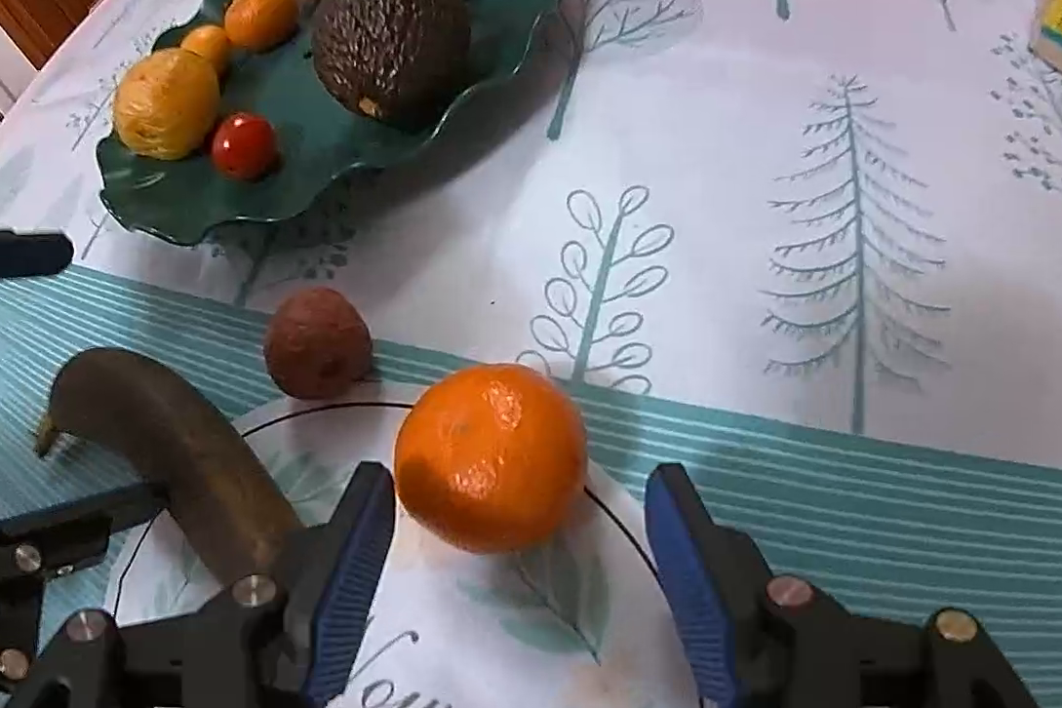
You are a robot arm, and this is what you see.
If a robot misplaced the bright orange mandarin near (491, 456) onto the blackened banana's location, which direction in the image fixes it, right or left?
Answer:
right
If the image were flipped only top to bottom, which side of the bright orange mandarin near (491, 456) would the blackened banana be on, left or right?
Answer:
left
